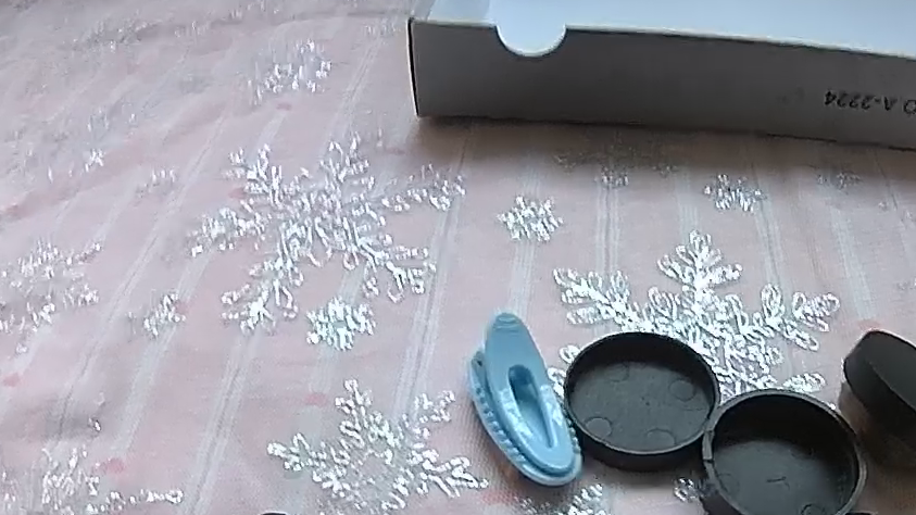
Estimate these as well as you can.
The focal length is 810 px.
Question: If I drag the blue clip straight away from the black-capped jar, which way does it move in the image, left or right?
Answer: left

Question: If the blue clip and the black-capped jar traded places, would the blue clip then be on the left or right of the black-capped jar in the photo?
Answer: right

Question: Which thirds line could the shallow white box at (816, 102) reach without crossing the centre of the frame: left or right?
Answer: right

